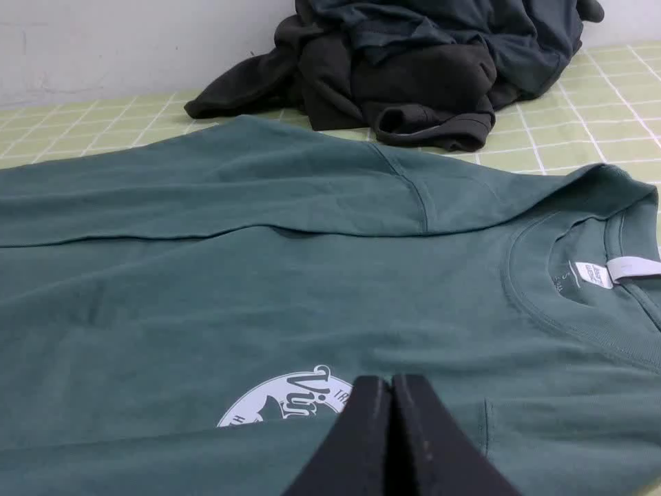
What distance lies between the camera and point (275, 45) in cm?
76.2

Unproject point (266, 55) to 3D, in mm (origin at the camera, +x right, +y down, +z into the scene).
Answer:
(-70, -213, 704)

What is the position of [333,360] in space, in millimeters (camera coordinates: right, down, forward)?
(2, 64, 354)

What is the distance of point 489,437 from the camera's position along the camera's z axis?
11.60 inches

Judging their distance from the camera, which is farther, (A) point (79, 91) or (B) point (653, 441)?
(A) point (79, 91)

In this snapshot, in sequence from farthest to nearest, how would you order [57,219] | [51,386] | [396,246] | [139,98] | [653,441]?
[139,98] → [57,219] → [396,246] → [51,386] → [653,441]

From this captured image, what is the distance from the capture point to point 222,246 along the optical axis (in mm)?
469

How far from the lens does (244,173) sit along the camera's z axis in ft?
1.80

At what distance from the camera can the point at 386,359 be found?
34.8 centimetres

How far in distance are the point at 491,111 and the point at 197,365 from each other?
0.36m

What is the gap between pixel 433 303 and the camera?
38.3cm

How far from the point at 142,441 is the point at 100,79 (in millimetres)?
614

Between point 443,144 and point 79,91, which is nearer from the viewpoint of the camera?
point 443,144

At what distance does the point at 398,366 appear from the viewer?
1.120 feet

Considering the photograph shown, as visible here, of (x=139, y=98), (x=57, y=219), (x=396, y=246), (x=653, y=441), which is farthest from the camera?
(x=139, y=98)

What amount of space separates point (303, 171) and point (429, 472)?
0.48 metres

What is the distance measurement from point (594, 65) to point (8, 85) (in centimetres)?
71.7

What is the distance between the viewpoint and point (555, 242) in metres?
0.42

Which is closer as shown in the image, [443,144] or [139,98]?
[443,144]

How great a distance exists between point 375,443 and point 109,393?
30.0cm

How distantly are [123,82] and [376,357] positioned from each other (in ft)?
1.99

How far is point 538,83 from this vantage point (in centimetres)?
62.1

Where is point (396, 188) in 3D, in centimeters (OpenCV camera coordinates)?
(5.4, -4.9, 51.1)
